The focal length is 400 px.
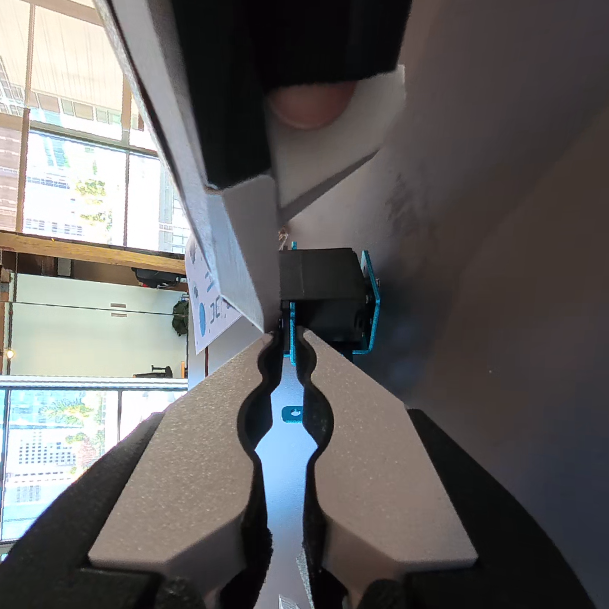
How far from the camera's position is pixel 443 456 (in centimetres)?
7.9

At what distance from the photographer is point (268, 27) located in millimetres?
81

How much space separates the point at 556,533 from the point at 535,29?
0.443ft

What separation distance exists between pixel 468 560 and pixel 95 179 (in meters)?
4.208

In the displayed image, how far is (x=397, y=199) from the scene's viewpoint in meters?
0.177

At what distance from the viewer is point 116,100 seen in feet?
12.938

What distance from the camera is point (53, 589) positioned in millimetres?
53

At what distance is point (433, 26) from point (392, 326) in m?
0.110

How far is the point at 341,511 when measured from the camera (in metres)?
0.067

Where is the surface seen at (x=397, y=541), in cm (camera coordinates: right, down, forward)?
(1.5, 3.9, 6.2)

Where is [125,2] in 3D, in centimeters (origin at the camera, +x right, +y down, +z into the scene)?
(-3.2, -5.2, 8.1)

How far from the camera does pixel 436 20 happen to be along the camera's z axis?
0.168 metres

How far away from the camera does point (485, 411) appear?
12.0cm

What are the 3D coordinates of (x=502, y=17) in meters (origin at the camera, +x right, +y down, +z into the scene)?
(0.059, -0.083, 0.138)

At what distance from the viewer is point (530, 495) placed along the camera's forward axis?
0.338 ft

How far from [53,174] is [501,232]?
163.84 inches

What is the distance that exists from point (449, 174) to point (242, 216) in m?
0.087
